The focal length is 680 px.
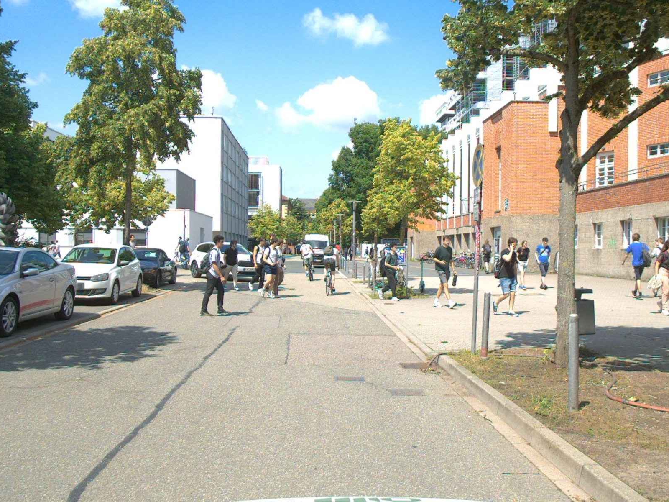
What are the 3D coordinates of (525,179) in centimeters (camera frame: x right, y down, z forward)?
(1042, -372, 3690)

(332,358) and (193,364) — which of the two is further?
(332,358)

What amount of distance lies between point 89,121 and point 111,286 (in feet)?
22.2

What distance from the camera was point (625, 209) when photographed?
29804mm

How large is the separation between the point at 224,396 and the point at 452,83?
196 inches

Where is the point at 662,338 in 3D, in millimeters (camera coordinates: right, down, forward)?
(5481, 1386, 11306)

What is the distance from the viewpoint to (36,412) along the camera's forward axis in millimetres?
6417

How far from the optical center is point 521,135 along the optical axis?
3686cm

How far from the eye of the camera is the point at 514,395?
269 inches

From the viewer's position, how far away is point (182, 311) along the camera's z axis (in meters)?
16.4

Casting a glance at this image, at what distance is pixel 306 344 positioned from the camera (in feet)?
37.7

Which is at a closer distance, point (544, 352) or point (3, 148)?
point (544, 352)

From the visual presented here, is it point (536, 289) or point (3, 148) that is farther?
point (3, 148)

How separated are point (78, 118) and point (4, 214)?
6.34 metres

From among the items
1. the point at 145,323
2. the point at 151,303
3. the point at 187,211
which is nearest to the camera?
the point at 145,323

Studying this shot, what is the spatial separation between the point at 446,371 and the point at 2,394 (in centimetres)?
537

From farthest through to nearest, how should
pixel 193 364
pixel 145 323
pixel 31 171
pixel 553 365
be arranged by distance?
1. pixel 31 171
2. pixel 145 323
3. pixel 193 364
4. pixel 553 365

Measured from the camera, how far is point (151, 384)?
7717 millimetres

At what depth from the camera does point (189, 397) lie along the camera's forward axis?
282 inches

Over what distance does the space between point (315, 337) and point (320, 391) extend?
4739mm

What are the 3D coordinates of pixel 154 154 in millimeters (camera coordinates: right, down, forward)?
(-5177, -2640, 19378)

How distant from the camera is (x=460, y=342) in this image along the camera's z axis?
11655 millimetres

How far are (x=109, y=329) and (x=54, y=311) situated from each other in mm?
1032
